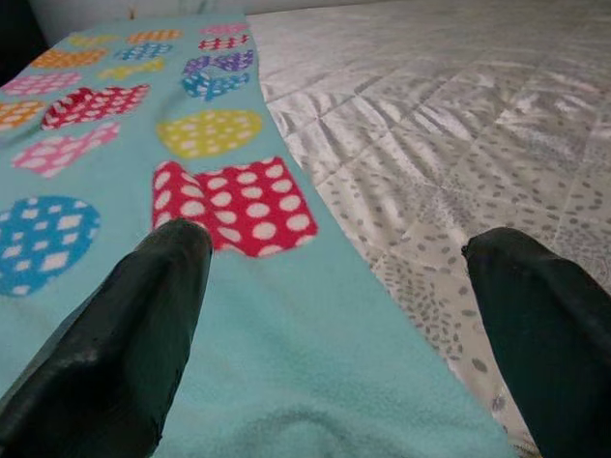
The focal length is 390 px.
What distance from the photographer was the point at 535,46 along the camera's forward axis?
0.690 m

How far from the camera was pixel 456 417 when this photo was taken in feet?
0.614

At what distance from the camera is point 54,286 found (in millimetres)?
272

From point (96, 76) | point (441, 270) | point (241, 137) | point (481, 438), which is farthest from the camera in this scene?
point (96, 76)

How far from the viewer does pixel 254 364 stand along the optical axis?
21.3 cm

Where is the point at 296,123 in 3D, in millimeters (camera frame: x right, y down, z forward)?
(-12, -135, 497)

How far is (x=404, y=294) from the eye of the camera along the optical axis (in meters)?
0.255

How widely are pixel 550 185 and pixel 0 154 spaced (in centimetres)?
59.5

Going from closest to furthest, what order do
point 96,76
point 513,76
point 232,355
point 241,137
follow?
point 232,355 → point 241,137 → point 513,76 → point 96,76

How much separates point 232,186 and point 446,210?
0.192m

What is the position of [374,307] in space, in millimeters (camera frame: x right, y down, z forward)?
(43, 49, 243)

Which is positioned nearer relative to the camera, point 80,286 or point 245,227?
point 80,286

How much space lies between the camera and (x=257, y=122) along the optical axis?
0.494m

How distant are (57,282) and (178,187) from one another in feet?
0.394

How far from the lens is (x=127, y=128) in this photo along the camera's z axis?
0.493 m

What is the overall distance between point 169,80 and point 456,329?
0.627m

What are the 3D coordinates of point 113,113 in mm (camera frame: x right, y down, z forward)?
(-274, -165, 555)

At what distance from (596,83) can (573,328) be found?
61.8 cm

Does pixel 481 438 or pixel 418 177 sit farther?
pixel 418 177

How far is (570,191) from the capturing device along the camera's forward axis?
1.082 ft

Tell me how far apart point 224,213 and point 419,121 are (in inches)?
10.88

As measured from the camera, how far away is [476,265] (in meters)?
0.100

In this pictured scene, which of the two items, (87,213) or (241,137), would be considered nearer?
(87,213)
